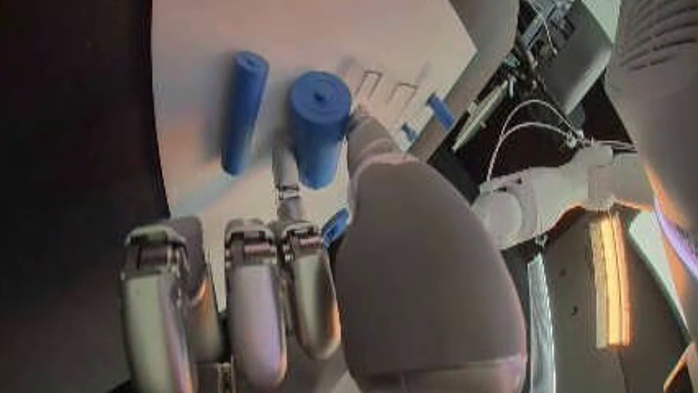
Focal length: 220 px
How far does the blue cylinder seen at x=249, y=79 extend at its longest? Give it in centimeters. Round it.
5
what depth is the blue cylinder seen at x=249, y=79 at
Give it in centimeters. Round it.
8
